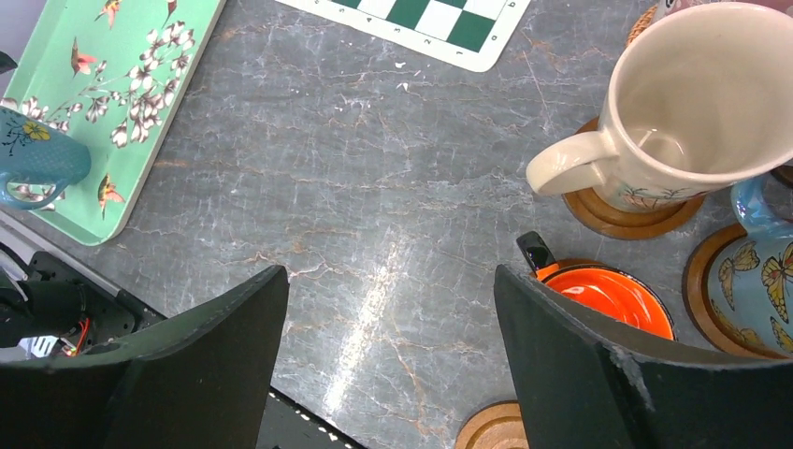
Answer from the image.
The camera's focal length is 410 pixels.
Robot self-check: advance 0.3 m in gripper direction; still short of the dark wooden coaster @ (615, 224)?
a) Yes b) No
b
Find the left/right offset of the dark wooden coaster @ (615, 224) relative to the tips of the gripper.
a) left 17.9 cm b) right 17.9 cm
b
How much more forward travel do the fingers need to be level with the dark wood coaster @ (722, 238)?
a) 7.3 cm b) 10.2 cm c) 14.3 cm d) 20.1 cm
b
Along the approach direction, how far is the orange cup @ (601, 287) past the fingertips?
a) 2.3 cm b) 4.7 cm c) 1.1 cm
b
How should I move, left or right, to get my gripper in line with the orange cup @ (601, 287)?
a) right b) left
a
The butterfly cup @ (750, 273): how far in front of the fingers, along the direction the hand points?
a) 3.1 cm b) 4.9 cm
b
